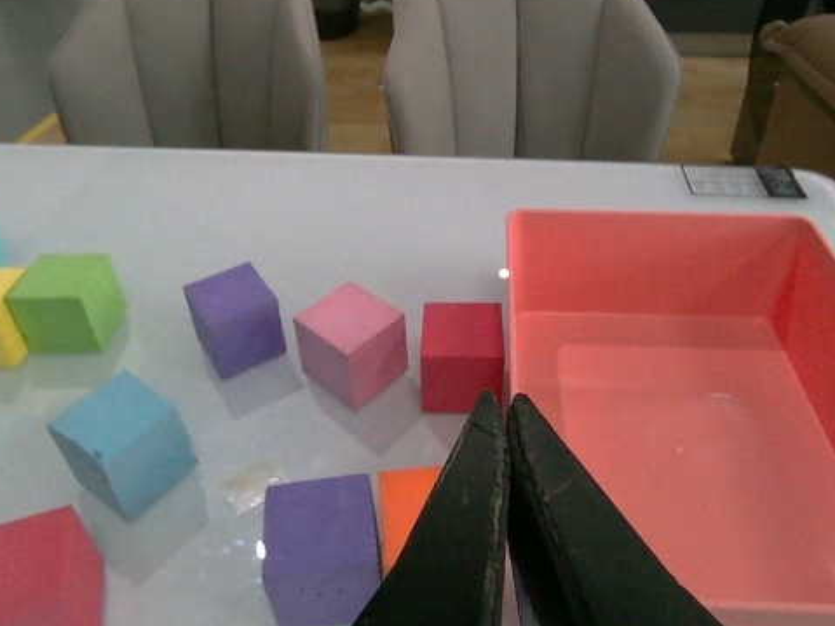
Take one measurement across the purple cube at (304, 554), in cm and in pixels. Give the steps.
Physical size ≈ 5.9 cm
Edges: (265, 559), (376, 547)
Size in the image = √((376 - 265)² + (559 - 547)²) = 112 px
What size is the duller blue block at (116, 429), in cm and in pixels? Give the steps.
Physical size ≈ 8.2 cm
Edges: (91, 392), (161, 495)
Size in the image = √((161 - 91)² + (495 - 392)²) = 125 px
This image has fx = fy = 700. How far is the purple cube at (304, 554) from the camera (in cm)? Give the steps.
Distance = focal length · physical size / size in the image = 700 · 5.9 / 112 = 36.9 cm
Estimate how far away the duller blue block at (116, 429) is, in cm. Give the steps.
Distance = focal length · physical size / size in the image = 700 · 8.2 / 125 = 45.9 cm
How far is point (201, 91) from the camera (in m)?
1.170
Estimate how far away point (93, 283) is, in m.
0.563
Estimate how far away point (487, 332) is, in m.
0.505
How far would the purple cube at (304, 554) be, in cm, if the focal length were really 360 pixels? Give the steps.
Distance = focal length · physical size / size in the image = 360 · 5.9 / 112 = 19.0 cm
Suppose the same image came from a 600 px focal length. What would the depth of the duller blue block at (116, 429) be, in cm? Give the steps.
Distance = focal length · physical size / size in the image = 600 · 8.2 / 125 = 39.4 cm
